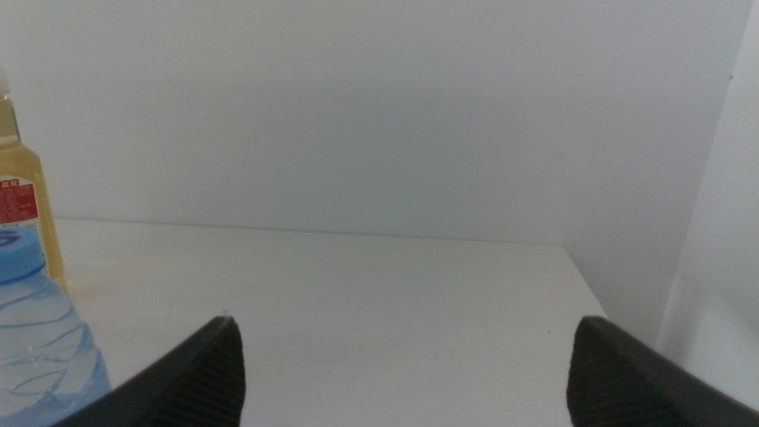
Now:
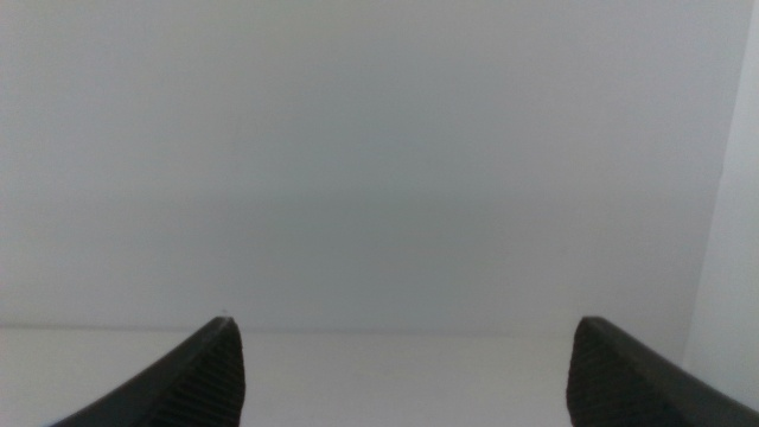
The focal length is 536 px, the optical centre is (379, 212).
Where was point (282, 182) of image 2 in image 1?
[271, 69]
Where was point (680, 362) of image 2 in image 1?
[674, 278]
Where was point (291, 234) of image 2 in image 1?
[278, 128]
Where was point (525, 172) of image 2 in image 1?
[531, 67]
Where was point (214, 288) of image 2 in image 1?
[195, 185]
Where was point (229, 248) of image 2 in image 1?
[212, 141]
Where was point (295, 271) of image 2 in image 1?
[282, 168]
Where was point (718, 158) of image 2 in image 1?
[732, 59]
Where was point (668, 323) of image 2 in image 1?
[665, 236]
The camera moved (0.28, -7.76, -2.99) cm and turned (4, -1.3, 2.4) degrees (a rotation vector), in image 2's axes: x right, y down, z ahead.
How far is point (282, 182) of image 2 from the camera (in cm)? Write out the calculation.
In image 1: (271, 69)
Lens distortion: small
With the camera's turn undone = (271, 69) rotated by (-4, 1.3, -2.4) degrees = (280, 113)
Parallax in y = 113 − 182 = -69 px
Pixels from centre = 113 − 212 = -99 px
Depth = (focal length × move down − pixels from centre × move ahead) / parallax = (536 × (-7.76) − (-99) × (-2.99)) / (-69) = (-4159.36 − 296.01) / (-69) = -4455.37 / (-69) = 64.6 cm
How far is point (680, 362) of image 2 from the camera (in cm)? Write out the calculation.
In image 1: (674, 278)
Lens distortion: small
With the camera's turn undone = (674, 278) rotated by (-4, 1.3, -2.4) degrees = (697, 304)
Parallax in y = 304 − 362 = -58 px
Pixels from centre = 304 − 212 = 92 px
Depth = (focal length × move down − pixels from centre × move ahead) / parallax = (536 × (-7.76) − 92 × (-2.99)) / (-58) = (-4159.36 − (-275.08)) / (-58) = -3884.28 / (-58) = 67.0 cm
